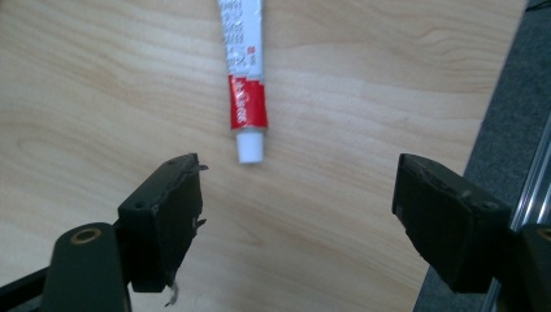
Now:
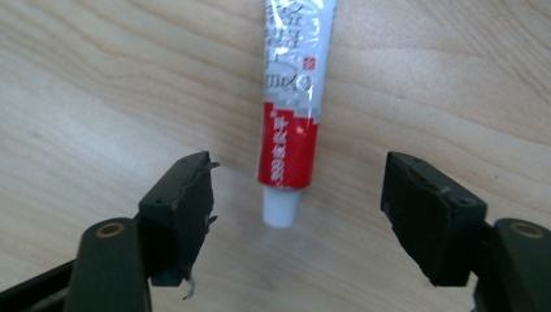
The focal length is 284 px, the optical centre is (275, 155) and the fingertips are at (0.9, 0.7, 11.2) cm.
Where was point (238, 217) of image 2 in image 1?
[224, 178]
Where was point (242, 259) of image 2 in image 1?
[231, 216]
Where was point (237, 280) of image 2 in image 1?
[229, 238]
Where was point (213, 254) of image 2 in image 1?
[207, 214]
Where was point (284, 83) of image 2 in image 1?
[238, 62]
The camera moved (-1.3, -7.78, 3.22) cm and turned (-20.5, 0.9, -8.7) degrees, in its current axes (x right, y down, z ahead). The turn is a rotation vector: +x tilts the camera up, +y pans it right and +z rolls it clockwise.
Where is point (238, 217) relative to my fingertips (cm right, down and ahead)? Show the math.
In image 1: (224, 178)
Lens distortion: small
With the camera's turn undone = (224, 178) rotated by (20.5, -0.9, 8.7) degrees = (222, 66)
Parallax in y = 66 - 217 = -151 px
Pixels from centre = 66 - 155 = -89 px
Depth = (focal length * move down - pixels from centre * move ahead) / parallax = (284 * (-7.78) - (-89) * 3.22) / (-151) = (-2209.52 - (-286.58)) / (-151) = -1922.94 / (-151) = 12.7 cm
Right of the camera = (x - centre x) * depth / focal length = (238 - 275) * 12.7 / 284 = -1.7 cm
Down from the camera = (y - centre y) * depth / focal length = (217 - 155) * 12.7 / 284 = 2.8 cm
From the fingertips = (right, down, depth) - fingertips = (-1.7, 2.8, 12.7) - (0.9, 0.7, 11.2) = (-2.6, 2.1, 1.5) cm
If I closed now, would that point be between the fingertips? no
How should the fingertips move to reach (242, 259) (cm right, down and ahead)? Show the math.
In image 1: (231, 216)
Lens distortion: small
With the camera's turn undone = (231, 216) rotated by (20.5, -0.9, 8.7) degrees = (226, 106)
Parallax in y = 106 - 259 = -153 px
Pixels from centre = 106 - 155 = -49 px
Depth = (focal length * move down - pixels from centre * move ahead) / parallax = (284 * (-7.78) - (-49) * 3.22) / (-153) = (-2209.52 - (-157.78)) / (-153) = -2051.74 / (-153) = 13.4 cm
Right of the camera = (x - centre x) * depth / focal length = (242 - 275) * 13.4 / 284 = -1.6 cm
Down from the camera = (y - centre y) * depth / focal length = (259 - 155) * 13.4 / 284 = 4.9 cm
From the fingertips = (right, down, depth) - fingertips = (-1.6, 4.9, 13.4) - (0.9, 0.7, 11.2) = (-2.5, 4.2, 2.2) cm
If I closed now, would that point be between the fingertips? no
